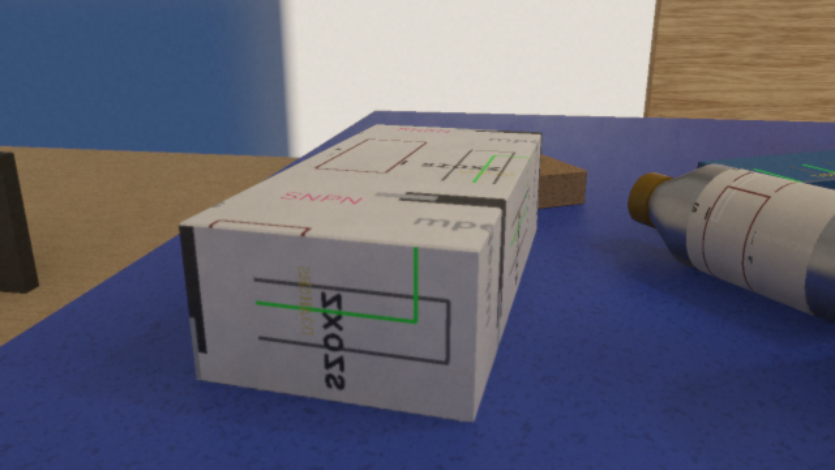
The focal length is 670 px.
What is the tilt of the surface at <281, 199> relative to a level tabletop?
0°
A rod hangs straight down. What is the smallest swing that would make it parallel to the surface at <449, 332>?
0°
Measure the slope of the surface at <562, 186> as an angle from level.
90°
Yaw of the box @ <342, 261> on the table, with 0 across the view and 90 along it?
75°
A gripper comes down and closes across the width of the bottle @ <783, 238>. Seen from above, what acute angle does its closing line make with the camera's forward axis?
62°
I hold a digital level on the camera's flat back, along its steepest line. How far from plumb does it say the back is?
19°
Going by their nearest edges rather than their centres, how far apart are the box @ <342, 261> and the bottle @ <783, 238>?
2.0 inches
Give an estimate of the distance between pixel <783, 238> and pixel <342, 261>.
7.7 inches
